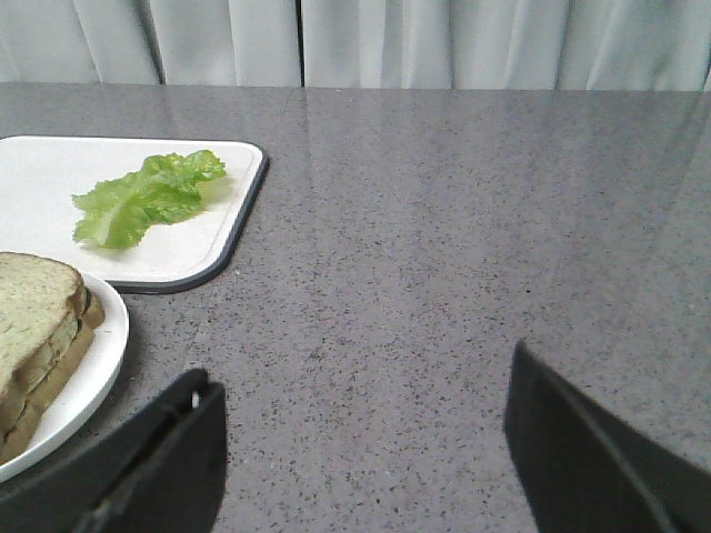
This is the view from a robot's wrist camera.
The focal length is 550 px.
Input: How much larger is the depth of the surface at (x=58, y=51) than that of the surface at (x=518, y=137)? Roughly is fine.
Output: 0.11 m
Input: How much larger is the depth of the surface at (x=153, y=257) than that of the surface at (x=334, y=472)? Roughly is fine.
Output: 0.14 m
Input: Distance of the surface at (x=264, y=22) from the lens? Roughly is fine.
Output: 0.70 m
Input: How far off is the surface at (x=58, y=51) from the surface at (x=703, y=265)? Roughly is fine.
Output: 0.78 m
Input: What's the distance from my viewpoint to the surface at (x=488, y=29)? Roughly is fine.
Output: 0.69 m
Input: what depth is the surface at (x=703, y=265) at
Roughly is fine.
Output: 0.43 m
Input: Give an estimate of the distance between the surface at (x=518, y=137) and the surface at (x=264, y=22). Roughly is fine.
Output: 0.35 m
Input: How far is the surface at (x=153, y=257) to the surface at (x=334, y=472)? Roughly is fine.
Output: 0.24 m
